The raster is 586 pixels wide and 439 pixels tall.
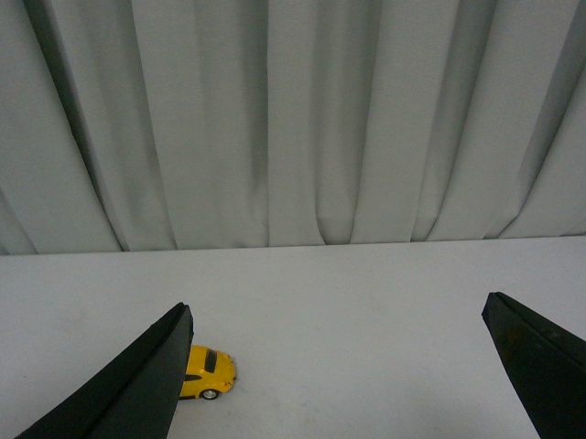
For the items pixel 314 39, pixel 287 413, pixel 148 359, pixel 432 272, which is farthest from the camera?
pixel 432 272

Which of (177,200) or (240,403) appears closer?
(240,403)

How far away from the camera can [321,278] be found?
0.521m

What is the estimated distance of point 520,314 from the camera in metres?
0.086

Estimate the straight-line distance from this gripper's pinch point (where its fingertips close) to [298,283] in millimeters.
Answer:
417

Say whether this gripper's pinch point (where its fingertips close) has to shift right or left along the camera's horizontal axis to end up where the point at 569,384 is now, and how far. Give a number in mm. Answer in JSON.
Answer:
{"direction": "right", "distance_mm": 48}

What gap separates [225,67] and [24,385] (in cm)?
40.7

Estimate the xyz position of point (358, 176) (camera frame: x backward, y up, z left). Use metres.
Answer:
(-0.516, 0.068, -0.092)

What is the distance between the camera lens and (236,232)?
0.563m

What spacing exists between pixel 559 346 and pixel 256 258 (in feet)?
1.643

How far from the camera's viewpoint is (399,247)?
1.921 ft

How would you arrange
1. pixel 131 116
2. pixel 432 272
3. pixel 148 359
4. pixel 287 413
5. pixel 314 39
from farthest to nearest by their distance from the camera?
pixel 432 272 → pixel 131 116 → pixel 314 39 → pixel 287 413 → pixel 148 359

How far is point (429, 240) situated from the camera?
0.600 metres

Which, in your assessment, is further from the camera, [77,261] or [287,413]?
[77,261]

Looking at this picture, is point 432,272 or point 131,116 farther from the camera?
point 432,272

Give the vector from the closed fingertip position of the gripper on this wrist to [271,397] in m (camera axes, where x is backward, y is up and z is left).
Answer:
(-0.259, -0.150, 0.030)

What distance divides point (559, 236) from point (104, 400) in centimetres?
71.8

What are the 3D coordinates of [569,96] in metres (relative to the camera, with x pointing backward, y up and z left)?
(-0.459, 0.162, -0.351)

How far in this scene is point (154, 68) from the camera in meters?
0.410

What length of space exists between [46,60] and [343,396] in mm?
512

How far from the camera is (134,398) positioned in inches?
2.79

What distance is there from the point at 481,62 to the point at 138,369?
495 millimetres

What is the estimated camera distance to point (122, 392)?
0.067 metres

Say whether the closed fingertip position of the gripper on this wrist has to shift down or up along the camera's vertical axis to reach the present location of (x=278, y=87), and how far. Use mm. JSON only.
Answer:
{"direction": "up", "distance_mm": 180}

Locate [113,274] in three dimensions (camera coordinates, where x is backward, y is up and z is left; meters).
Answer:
(-0.528, -0.074, 0.263)

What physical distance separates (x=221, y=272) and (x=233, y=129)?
0.205m

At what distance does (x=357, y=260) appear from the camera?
55.7cm
